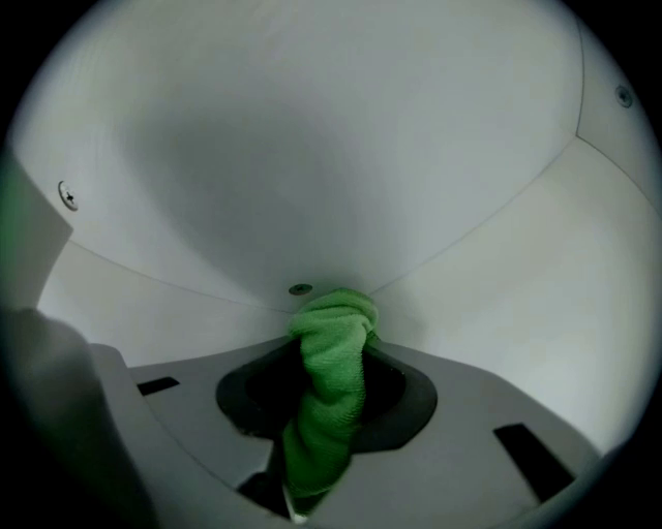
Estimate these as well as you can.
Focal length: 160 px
How far from the camera would you say pixel (354, 349) is? No need to be exact.
Answer: ~9cm
Give the pixel coordinates of the green cloth.
Answer: (332, 377)
What's the camera depth reading for pixel (290, 275)? No need to be exact.
Answer: ~9cm
